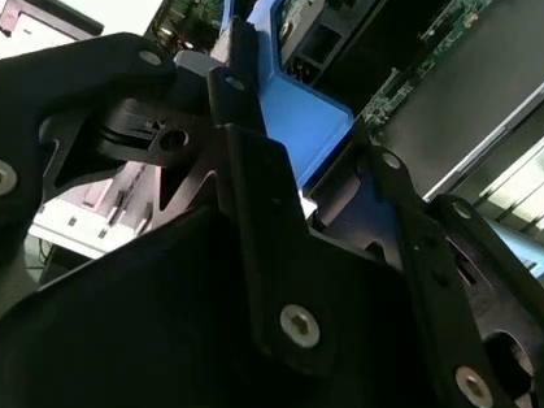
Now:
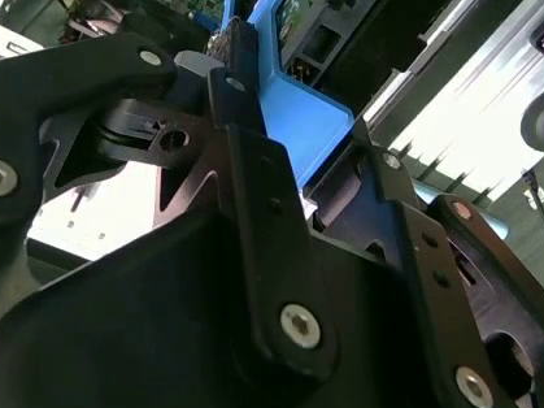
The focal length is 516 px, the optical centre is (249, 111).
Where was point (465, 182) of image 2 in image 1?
[515, 212]
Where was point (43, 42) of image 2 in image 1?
hidden
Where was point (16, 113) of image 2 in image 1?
on the gripper
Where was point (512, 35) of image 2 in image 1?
out of view
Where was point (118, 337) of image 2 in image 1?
on the gripper
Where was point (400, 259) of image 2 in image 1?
on the gripper
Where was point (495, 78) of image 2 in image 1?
out of view
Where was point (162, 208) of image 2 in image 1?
on the gripper
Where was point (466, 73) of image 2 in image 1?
hidden
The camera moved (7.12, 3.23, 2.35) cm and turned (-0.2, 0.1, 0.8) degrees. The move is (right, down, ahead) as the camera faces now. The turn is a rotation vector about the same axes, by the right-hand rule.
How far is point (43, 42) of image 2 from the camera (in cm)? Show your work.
Match in image 1: hidden, so can't triangulate
Depth by eye ≈ 32.8 cm
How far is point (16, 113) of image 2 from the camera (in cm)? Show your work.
Match in image 1: it moves with the camera, so can't triangulate
Depth by eye ≈ 7.8 cm
